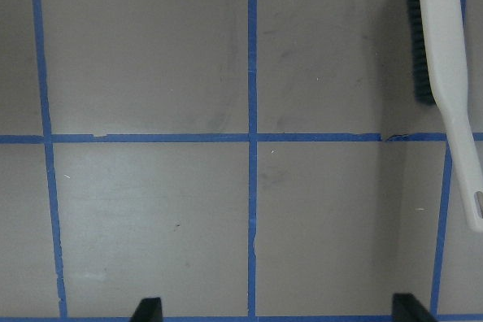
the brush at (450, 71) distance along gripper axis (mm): 242
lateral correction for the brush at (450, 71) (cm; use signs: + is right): 19.8
